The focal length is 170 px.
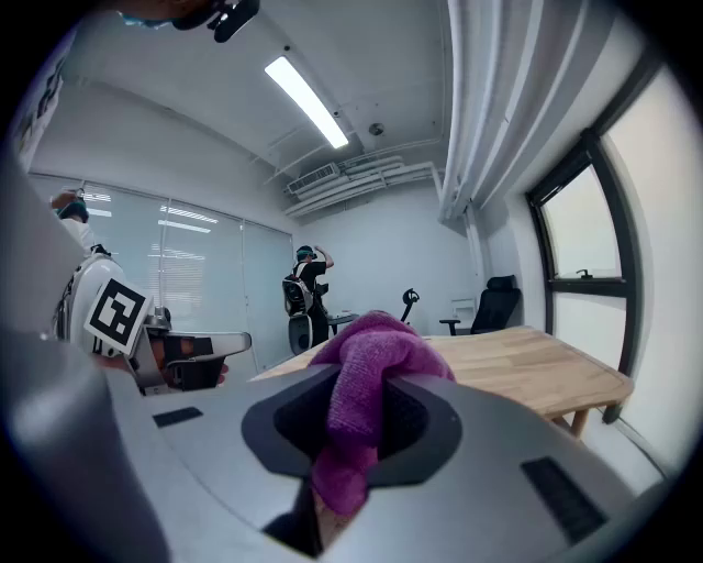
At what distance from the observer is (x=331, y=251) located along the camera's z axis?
10.041 ft

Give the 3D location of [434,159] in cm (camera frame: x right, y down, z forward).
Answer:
(124.6, -190.7, 210.7)

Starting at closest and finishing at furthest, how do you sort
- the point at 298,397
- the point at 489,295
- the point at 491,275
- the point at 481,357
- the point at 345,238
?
1. the point at 298,397
2. the point at 481,357
3. the point at 489,295
4. the point at 491,275
5. the point at 345,238

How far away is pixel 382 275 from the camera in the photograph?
269.0 cm

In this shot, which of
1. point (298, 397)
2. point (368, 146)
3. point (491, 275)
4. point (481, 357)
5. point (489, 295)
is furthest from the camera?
point (368, 146)

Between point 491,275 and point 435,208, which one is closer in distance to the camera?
point 491,275

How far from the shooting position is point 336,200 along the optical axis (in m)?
2.769

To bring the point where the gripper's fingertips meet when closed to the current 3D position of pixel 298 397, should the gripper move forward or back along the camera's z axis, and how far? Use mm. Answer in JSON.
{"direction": "back", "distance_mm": 45}

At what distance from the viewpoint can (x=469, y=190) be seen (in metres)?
1.440

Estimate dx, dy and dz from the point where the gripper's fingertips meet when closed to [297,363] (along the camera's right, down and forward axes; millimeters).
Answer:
(-300, 383, 702)

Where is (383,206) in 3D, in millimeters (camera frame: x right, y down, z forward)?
(506, -1312, 2709)

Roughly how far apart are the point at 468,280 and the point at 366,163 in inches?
94.01

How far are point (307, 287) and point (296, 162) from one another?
185.6 cm

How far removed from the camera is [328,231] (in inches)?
122.32

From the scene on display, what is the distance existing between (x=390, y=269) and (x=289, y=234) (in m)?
2.041

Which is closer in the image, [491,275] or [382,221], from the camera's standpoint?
[491,275]

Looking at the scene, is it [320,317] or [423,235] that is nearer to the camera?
[320,317]

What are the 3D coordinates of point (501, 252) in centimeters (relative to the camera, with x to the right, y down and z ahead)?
(164.5, -33.1, 149.0)

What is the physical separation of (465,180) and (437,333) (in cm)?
208.0

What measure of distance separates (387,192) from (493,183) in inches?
68.68

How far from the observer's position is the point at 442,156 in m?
2.057

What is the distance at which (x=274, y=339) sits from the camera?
2.555 meters

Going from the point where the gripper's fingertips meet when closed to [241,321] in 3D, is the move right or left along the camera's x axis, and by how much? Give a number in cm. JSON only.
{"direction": "left", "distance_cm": 162.0}

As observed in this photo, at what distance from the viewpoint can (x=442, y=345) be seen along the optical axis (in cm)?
78.8

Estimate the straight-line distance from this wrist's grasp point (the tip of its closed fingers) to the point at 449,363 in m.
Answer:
0.686

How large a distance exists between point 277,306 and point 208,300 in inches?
44.91

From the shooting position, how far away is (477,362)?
53.8 cm
